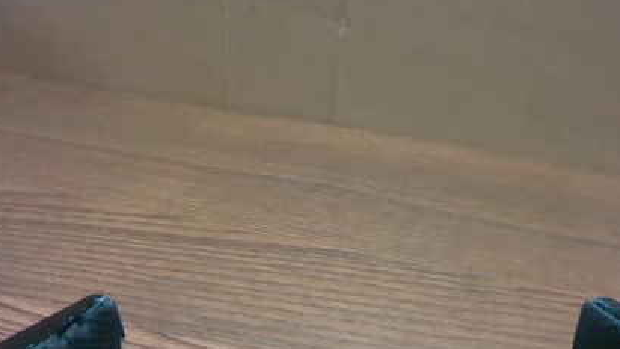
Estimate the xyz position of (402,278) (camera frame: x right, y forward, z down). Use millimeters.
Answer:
(74, 393, 83)

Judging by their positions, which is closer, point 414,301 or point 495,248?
point 414,301

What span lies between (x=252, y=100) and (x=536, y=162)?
375mm

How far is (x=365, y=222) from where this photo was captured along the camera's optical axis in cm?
45.7

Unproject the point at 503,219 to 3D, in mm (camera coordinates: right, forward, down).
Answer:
(193, 477, 45)

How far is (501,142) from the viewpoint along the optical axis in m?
0.605

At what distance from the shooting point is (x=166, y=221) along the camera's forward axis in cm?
44.0

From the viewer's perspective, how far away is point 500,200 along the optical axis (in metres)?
0.509

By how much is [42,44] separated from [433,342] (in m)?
0.645

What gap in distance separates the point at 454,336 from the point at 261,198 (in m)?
0.222

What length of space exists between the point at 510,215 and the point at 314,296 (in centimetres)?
23.4

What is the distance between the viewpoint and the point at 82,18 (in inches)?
25.86

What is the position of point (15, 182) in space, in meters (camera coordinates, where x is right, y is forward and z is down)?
(-0.273, 0.477, 0.006)

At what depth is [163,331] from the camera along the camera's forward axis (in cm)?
33.4

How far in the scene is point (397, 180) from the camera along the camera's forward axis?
0.530 m

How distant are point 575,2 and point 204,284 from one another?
1.561 ft

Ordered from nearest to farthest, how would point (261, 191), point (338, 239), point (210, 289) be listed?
point (210, 289)
point (338, 239)
point (261, 191)

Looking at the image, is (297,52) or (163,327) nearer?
(163,327)

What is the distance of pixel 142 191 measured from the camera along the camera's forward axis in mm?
479

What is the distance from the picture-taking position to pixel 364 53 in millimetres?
591

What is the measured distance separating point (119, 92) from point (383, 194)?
15.99 inches

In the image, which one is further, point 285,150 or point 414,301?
point 285,150

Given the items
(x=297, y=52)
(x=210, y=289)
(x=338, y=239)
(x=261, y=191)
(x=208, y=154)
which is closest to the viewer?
(x=210, y=289)
